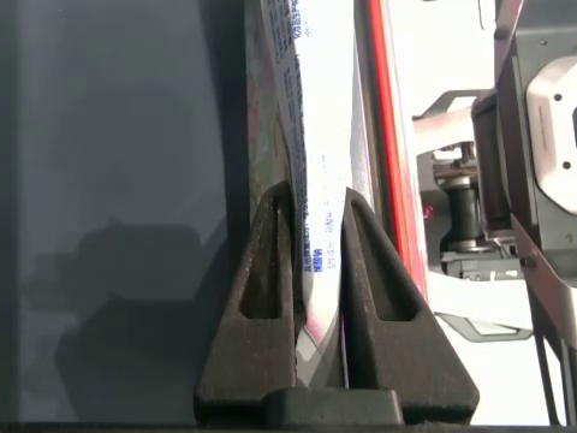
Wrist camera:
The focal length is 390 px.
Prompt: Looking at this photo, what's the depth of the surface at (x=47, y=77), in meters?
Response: 0.168 meters

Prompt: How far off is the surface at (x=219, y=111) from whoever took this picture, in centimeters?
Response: 16.5 centimeters

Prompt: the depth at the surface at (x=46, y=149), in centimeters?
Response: 16.3 centimeters

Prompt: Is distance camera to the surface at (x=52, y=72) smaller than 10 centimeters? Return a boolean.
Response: False

